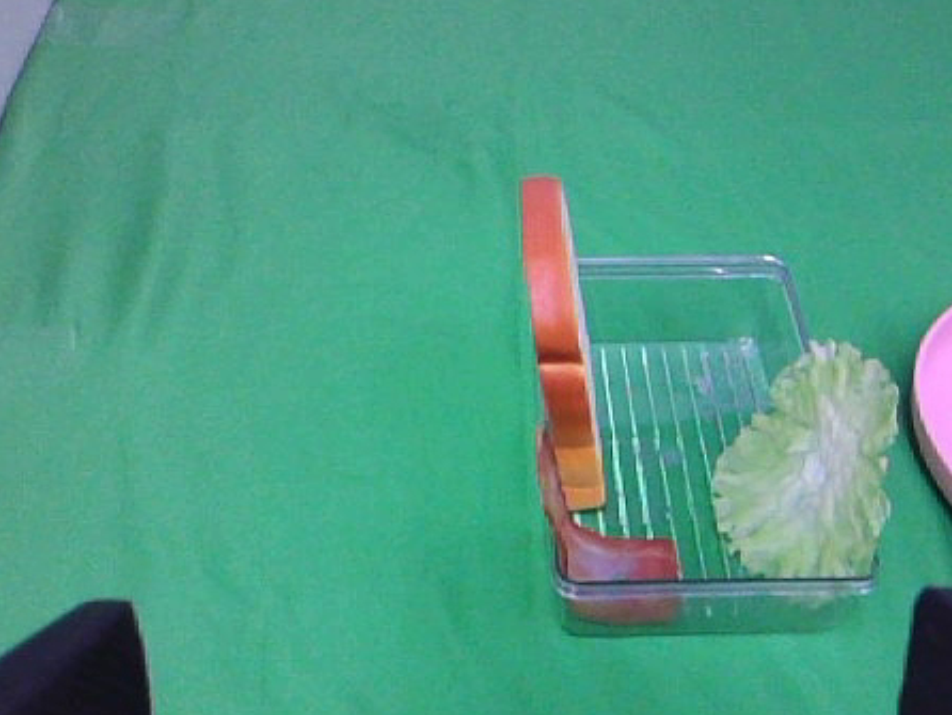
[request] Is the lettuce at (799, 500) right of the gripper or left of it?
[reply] right
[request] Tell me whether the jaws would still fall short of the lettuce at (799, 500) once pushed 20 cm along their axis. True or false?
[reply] True.
